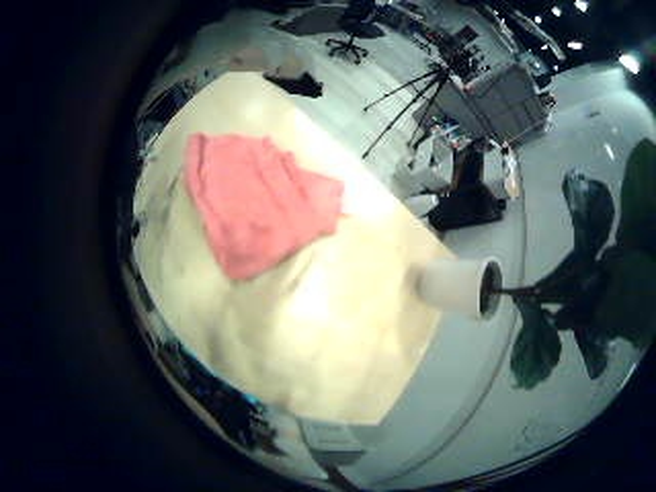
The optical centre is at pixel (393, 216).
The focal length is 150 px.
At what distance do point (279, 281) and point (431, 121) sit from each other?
212.6 cm

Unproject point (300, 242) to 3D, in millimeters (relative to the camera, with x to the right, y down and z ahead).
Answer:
(-193, 54, 287)

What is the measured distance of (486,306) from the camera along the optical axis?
0.373 metres

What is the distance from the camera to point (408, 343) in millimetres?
408

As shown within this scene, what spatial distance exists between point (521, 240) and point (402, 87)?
60.29 inches

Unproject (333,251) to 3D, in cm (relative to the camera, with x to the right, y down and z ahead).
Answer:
(-14.7, 8.4, 35.6)

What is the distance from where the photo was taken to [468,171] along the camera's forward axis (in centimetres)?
134.6

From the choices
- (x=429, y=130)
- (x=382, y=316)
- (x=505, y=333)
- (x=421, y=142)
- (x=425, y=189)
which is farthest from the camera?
(x=421, y=142)

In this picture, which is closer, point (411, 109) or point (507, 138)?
point (507, 138)

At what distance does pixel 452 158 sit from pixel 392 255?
1.304m

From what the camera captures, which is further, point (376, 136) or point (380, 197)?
point (376, 136)

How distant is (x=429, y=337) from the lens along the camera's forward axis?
454mm

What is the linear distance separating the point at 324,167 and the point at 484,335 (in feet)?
3.525

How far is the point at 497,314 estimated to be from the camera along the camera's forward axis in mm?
660

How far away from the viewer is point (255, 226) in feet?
0.760

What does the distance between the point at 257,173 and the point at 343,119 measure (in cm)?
137.9

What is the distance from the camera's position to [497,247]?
999 mm

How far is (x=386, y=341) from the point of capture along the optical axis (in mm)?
373

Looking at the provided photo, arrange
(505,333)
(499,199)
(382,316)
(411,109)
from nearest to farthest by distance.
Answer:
(382,316) → (505,333) → (499,199) → (411,109)

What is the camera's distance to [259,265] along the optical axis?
23.1cm

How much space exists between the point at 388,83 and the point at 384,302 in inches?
103.17

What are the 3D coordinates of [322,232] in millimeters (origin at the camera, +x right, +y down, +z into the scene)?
(-158, 36, 325)
